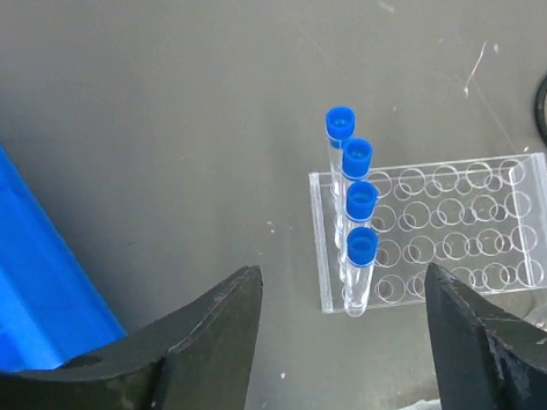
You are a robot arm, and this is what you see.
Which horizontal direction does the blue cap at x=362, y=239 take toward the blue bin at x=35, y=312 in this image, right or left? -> Left
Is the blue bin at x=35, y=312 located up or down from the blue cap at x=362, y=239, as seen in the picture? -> Down
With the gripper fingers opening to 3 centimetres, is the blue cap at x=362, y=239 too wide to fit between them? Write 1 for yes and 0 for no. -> 0
